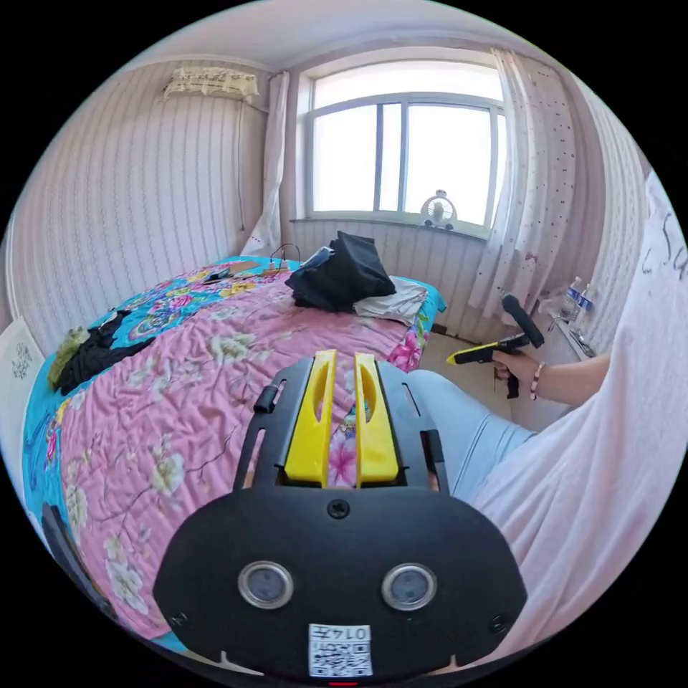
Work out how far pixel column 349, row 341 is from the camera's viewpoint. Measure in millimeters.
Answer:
Approximately 700 mm.
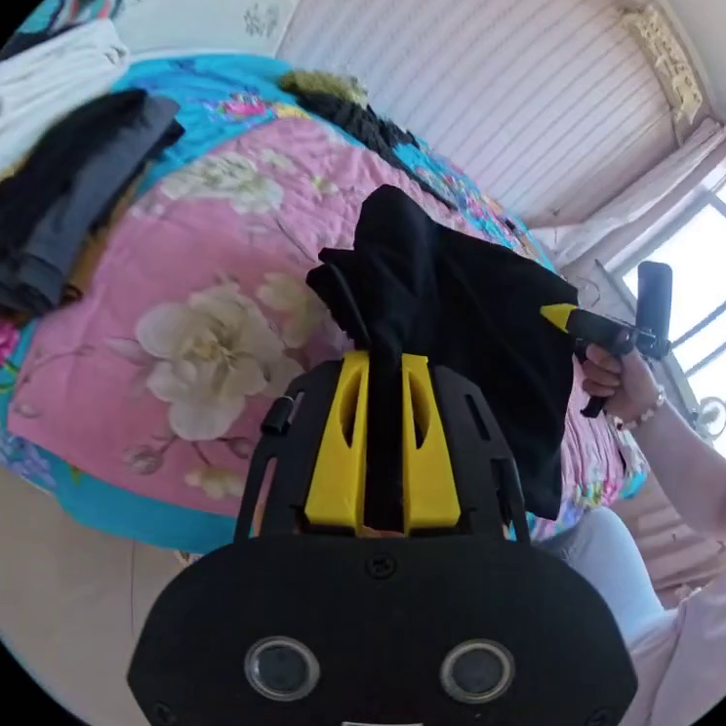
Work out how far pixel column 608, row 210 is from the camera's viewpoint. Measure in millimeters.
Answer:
Approximately 1619 mm.
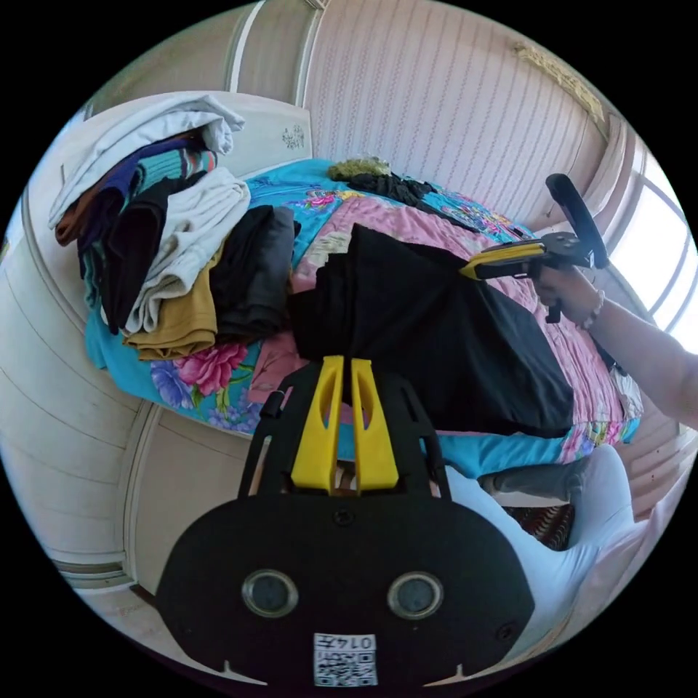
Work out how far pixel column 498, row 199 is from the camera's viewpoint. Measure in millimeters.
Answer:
Approximately 1475 mm.
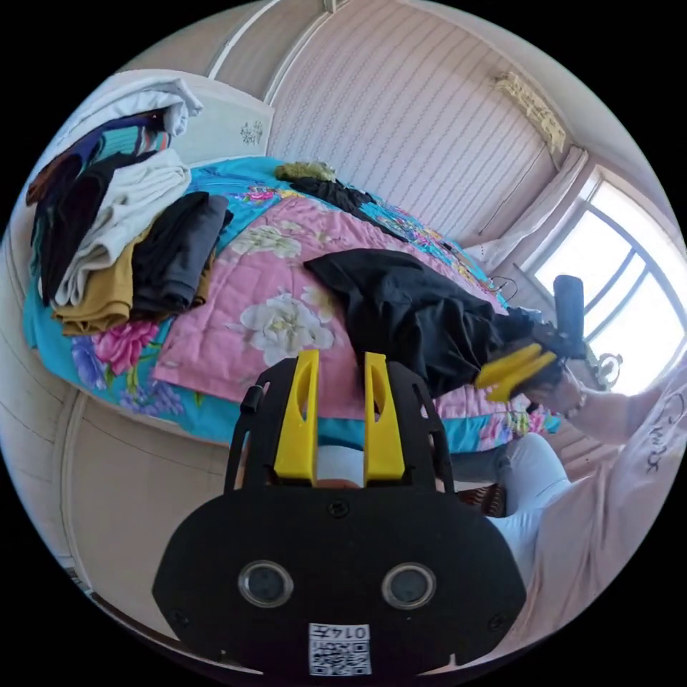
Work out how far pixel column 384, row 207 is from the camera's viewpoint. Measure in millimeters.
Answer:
Approximately 1507 mm.
